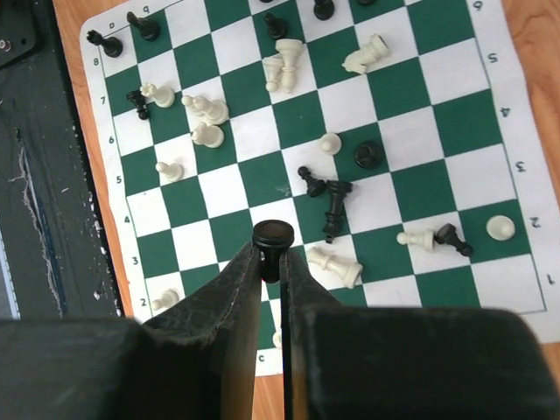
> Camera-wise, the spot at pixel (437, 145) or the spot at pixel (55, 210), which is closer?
spot at pixel (437, 145)
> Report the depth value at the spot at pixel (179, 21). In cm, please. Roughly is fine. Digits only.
32
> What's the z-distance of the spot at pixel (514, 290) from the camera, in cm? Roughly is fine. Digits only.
24
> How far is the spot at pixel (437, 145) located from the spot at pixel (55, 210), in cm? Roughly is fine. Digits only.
34
